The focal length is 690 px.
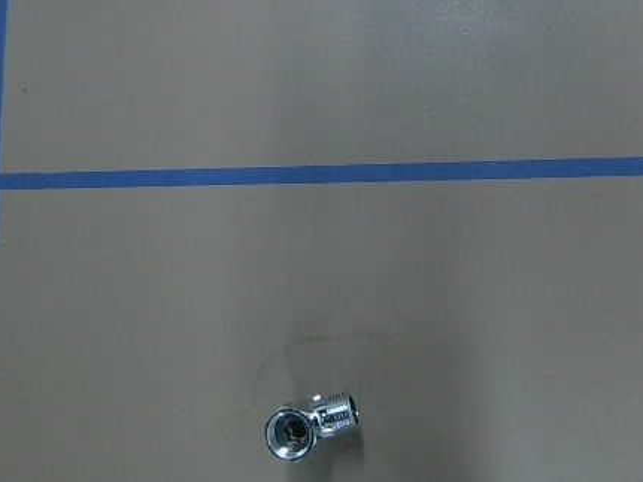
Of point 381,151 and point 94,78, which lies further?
point 94,78

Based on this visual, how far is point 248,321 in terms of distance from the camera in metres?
0.399

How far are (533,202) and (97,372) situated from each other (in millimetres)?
270

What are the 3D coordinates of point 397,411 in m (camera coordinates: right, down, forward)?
(0.042, 0.094, 0.380)

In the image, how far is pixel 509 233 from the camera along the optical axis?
373mm

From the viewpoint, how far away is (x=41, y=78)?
433mm

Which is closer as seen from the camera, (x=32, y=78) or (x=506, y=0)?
(x=506, y=0)

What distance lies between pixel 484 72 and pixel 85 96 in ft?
0.788

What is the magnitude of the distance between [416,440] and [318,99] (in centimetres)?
20.0

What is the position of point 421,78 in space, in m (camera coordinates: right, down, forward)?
(0.057, -0.092, 0.387)

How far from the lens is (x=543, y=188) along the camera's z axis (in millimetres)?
370

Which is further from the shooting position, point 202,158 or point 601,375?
point 202,158

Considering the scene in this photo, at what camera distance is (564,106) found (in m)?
0.370

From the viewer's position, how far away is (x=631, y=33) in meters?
0.365

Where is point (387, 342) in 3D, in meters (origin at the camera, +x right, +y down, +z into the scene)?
(0.037, 0.056, 0.383)

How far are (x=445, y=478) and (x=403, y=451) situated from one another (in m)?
0.026

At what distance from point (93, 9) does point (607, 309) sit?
35.1cm

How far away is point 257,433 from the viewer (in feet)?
1.294

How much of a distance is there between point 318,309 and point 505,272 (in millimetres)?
106

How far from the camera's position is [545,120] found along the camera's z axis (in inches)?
14.65

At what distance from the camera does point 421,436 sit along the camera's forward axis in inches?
14.81
